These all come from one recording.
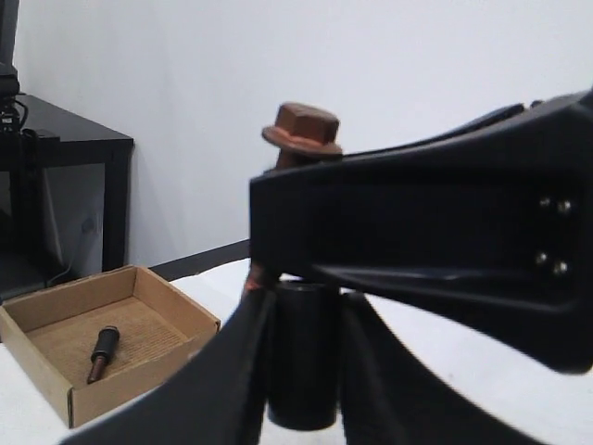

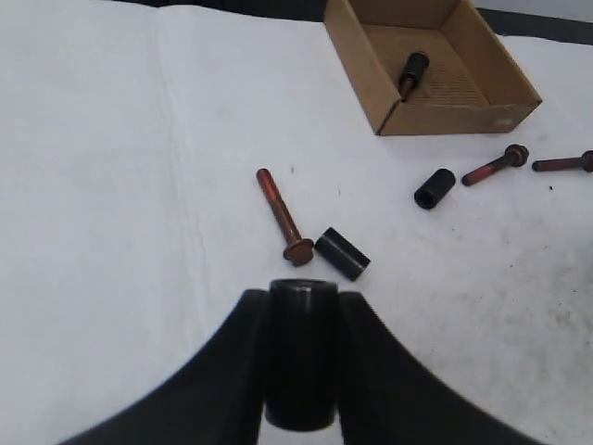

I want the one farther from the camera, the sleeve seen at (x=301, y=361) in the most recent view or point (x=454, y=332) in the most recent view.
point (x=454, y=332) in the most recent view

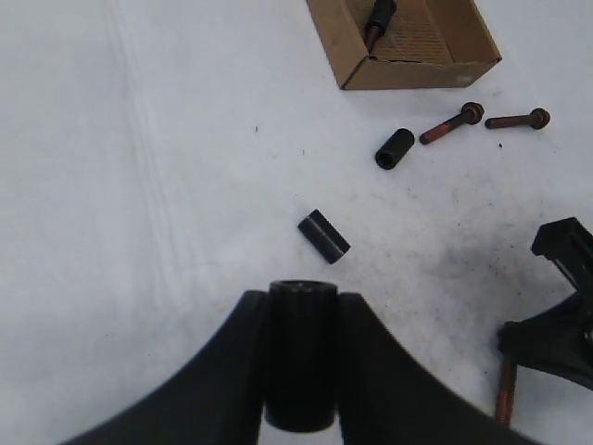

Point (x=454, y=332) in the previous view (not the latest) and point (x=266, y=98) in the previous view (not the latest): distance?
about 22.0 cm

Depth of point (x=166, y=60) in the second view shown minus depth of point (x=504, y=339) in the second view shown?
about 5.7 cm

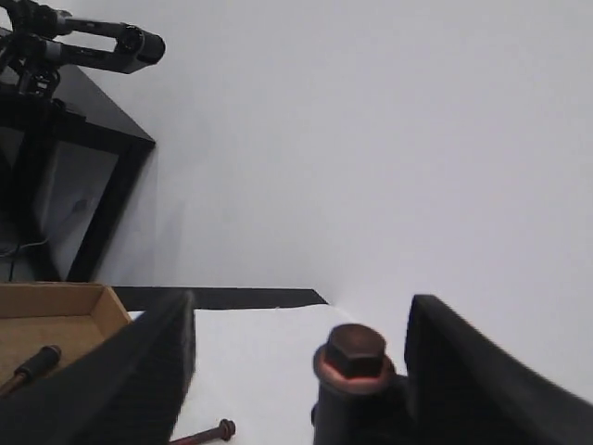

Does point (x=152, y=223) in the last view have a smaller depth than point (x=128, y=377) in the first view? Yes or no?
no

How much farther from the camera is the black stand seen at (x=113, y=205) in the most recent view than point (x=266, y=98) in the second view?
107.4 cm

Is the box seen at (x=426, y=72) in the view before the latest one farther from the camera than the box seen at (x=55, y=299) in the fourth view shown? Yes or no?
no

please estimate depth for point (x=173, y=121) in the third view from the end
about 32.4 cm

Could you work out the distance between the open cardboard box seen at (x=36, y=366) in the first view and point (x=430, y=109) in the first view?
about 66.4 cm

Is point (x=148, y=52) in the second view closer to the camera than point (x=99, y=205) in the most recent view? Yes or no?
yes

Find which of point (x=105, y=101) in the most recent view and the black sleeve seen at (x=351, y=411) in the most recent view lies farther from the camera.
point (x=105, y=101) in the most recent view

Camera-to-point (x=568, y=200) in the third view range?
about 43.0 cm

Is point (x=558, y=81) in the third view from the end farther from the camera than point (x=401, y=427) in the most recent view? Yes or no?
yes

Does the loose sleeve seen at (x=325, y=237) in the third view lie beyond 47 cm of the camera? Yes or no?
no

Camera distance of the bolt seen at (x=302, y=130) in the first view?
about 10.6 cm

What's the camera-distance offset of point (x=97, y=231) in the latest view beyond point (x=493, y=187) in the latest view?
about 72.8 cm

